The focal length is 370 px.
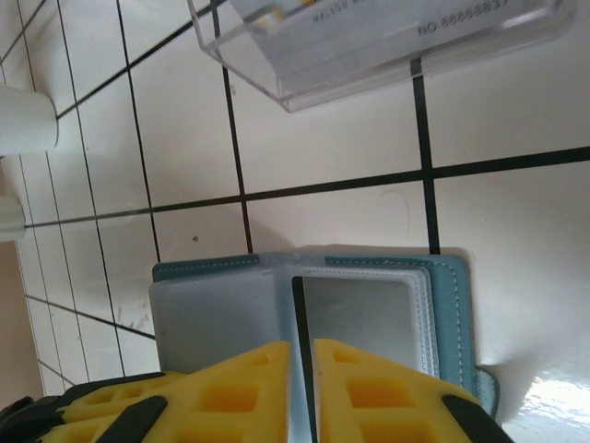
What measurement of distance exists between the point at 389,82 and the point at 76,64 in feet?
0.950

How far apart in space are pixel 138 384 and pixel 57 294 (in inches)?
14.02

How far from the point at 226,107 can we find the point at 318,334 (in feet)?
0.408

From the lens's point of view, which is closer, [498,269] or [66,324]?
[498,269]

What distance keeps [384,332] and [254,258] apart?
7.6 cm

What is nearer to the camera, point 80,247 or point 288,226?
point 288,226

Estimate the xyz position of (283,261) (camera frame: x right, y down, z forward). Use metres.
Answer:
(-0.005, 0.017, 0.172)

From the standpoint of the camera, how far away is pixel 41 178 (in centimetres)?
40.4

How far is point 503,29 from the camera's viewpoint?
10.5 centimetres

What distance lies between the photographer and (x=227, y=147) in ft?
0.647

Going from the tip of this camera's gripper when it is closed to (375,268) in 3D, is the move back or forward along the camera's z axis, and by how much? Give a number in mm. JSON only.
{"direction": "forward", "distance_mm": 46}

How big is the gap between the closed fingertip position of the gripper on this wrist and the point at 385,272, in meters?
0.055

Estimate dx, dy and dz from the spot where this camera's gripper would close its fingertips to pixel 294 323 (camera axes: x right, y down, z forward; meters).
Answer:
(-0.002, 0.011, 0.074)

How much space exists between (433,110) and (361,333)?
0.288 ft

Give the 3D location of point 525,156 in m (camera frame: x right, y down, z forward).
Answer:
(0.071, -0.021, 0.110)

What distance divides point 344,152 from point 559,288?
88 millimetres

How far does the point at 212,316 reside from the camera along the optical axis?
16.2 cm

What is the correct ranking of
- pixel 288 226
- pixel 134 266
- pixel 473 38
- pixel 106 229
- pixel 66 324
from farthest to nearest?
1. pixel 66 324
2. pixel 106 229
3. pixel 134 266
4. pixel 288 226
5. pixel 473 38

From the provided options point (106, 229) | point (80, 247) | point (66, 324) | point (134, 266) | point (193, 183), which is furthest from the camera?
point (66, 324)

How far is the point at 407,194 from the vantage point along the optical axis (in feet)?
0.447

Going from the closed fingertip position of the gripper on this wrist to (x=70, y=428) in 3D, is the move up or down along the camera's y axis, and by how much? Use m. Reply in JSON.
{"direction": "down", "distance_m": 0.034}

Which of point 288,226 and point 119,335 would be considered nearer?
point 288,226

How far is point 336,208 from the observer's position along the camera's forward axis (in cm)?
15.8

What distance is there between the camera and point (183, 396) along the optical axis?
6.4cm

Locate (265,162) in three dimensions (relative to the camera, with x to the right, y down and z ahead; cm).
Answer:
(-1.5, -3.1, 18.1)

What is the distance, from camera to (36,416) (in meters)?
0.131

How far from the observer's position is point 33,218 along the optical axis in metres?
0.448
